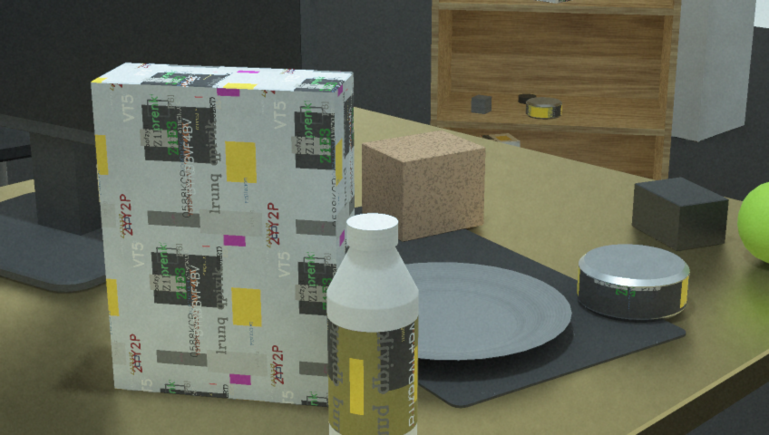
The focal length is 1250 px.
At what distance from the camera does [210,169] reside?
783mm

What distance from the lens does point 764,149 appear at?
3.740 m

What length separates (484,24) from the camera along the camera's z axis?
3126 millimetres

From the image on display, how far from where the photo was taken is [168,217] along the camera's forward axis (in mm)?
799

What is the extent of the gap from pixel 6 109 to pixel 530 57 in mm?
2170

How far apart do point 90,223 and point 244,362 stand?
351mm

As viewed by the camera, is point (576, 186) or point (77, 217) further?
point (576, 186)

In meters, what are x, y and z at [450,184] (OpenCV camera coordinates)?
(0.059, -0.030, 1.126)

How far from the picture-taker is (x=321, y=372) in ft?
2.674

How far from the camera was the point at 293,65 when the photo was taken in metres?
0.913

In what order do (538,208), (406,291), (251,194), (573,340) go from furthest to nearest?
(538,208), (573,340), (251,194), (406,291)

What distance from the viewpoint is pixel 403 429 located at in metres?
0.756

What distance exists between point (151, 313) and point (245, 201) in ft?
0.344

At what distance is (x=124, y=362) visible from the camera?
0.839 m

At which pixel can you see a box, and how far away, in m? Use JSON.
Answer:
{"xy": [424, 182], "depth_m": 1.111}

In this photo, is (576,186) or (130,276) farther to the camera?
(576,186)

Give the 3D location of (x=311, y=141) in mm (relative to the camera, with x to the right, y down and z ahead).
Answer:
(-45, -46, 765)

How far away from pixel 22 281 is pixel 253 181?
336 millimetres
